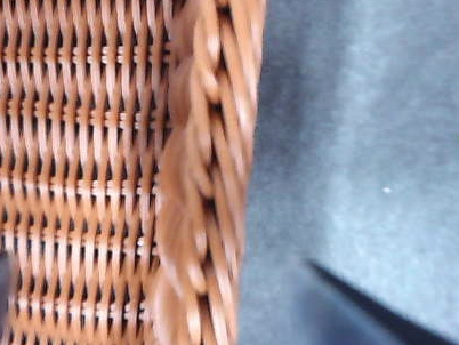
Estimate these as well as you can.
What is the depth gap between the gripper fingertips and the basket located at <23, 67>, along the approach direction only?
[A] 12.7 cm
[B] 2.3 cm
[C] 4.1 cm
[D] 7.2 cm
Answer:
D
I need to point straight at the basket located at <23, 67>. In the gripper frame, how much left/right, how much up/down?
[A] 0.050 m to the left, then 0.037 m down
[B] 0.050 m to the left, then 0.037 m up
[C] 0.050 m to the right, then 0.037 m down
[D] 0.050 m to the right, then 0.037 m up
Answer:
B
